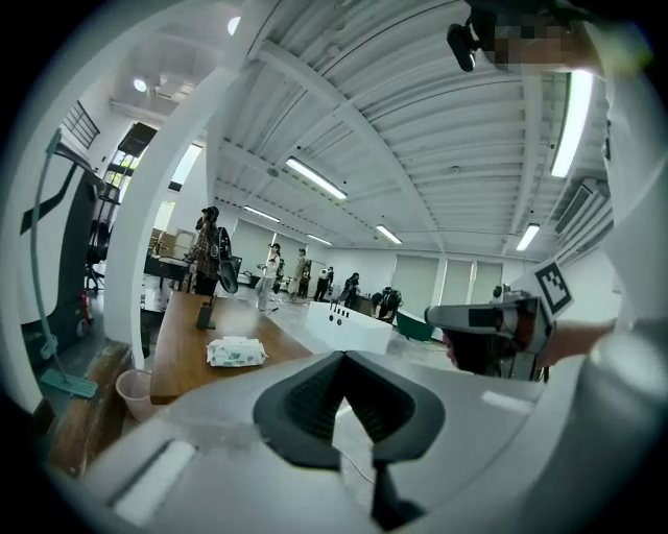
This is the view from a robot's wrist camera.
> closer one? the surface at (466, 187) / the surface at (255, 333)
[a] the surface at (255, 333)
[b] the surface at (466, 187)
[a]
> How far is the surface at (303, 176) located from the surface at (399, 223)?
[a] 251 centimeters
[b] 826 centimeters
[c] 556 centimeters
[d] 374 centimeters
[a]
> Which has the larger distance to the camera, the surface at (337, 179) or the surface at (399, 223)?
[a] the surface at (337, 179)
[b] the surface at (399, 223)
[b]
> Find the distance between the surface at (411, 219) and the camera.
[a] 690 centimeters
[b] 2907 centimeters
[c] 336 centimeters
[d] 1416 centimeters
[c]
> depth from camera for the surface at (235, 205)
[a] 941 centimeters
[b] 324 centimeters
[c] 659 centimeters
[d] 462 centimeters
[d]
